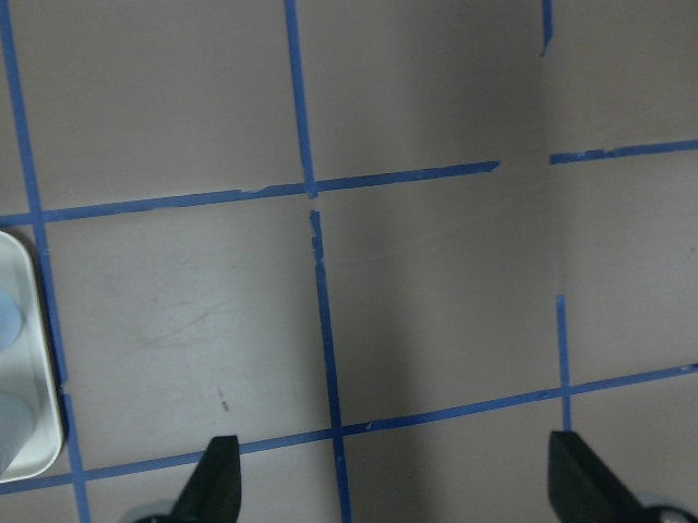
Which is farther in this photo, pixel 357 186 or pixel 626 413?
pixel 626 413

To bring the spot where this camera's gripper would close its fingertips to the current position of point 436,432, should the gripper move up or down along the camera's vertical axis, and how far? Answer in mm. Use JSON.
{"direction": "down", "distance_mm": 113}

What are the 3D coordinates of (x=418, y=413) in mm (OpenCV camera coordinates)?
(66, 150, 506)

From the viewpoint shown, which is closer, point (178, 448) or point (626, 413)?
point (178, 448)

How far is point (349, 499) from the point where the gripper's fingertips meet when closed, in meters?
0.388

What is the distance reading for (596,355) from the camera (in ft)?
1.731

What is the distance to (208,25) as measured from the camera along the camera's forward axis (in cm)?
44.4

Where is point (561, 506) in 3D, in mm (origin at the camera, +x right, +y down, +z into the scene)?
(57, 66, 137)

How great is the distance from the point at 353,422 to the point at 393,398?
45 mm

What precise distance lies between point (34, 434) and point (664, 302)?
2.068 feet

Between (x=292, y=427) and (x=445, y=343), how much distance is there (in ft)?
0.559

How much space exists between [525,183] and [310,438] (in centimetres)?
32.7

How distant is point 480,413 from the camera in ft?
1.692

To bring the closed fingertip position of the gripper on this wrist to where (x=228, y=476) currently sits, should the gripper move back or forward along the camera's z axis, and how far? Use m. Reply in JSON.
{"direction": "back", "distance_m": 0.028}

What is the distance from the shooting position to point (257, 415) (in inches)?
19.05

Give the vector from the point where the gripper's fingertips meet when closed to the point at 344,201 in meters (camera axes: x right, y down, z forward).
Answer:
(-0.020, -0.116, 0.315)

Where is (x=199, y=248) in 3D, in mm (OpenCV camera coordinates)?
(-140, -13, 461)

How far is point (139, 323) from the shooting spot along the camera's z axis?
1.510 ft

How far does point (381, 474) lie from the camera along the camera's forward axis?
0.507 m

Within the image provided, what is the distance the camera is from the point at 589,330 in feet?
1.719

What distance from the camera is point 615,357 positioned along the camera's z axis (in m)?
0.531

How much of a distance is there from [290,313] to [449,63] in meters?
0.279

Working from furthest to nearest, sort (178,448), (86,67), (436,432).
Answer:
(436,432) > (178,448) > (86,67)

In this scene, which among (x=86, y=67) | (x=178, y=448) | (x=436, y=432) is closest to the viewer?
(x=86, y=67)

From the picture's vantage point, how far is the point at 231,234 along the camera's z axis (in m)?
0.464

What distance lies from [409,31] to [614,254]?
303 mm

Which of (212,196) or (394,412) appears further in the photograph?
(394,412)
